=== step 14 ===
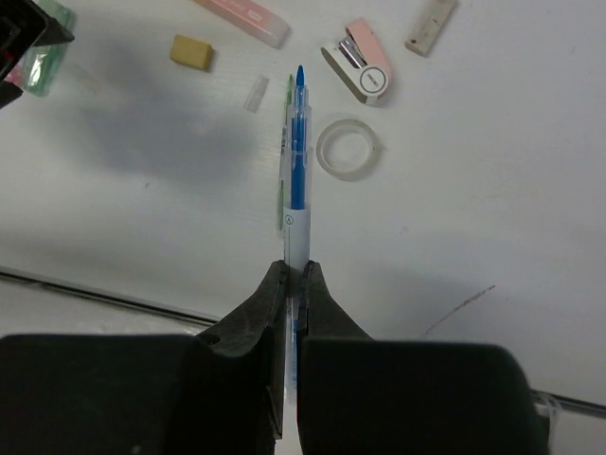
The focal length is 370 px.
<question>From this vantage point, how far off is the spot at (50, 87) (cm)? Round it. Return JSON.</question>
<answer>{"result_cm": 35}</answer>
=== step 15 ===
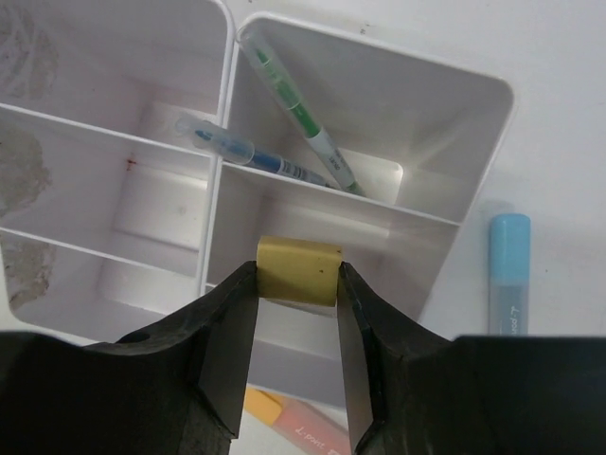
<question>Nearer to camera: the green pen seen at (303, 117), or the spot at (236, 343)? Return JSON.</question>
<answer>{"result": "spot at (236, 343)"}</answer>
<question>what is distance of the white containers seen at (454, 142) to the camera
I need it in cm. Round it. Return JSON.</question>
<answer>{"result_cm": 15}</answer>
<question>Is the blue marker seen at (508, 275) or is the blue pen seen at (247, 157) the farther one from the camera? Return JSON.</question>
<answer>{"result": "blue marker"}</answer>
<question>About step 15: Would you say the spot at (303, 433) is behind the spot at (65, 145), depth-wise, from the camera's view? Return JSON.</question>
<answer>{"result": true}</answer>
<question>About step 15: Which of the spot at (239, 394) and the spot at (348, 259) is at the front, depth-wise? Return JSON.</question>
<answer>{"result": "spot at (239, 394)"}</answer>
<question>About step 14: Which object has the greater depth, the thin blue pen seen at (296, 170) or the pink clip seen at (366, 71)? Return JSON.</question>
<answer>{"result": "pink clip"}</answer>
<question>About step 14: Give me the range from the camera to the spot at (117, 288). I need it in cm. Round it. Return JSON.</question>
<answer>{"result_cm": 36}</answer>
